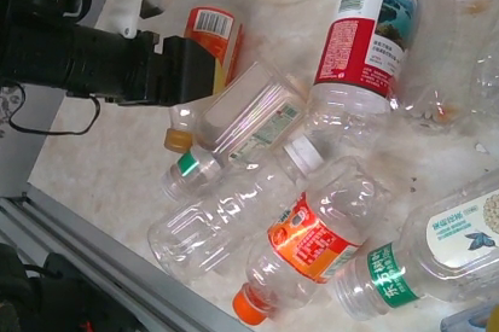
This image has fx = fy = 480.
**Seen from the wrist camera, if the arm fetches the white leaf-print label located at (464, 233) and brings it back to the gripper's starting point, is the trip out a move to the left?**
No

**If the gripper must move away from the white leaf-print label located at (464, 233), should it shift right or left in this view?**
Left

